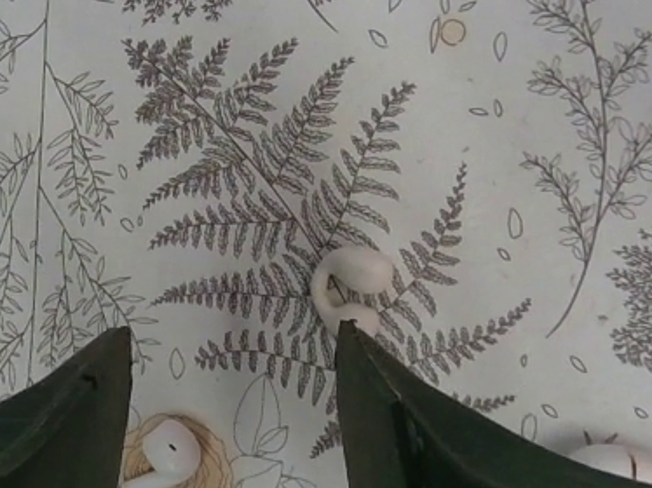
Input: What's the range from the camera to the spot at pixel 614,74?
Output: 20.5 cm
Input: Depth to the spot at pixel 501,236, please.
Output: 20.6 cm
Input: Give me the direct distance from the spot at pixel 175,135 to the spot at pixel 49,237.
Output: 5.3 cm
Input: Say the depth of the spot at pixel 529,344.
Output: 20.5 cm
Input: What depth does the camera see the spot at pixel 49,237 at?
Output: 21.2 cm
